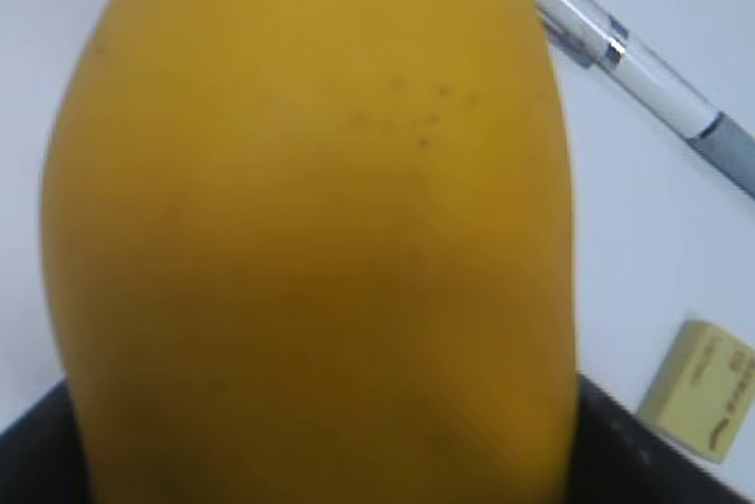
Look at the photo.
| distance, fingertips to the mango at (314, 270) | 5.1 centimeters |
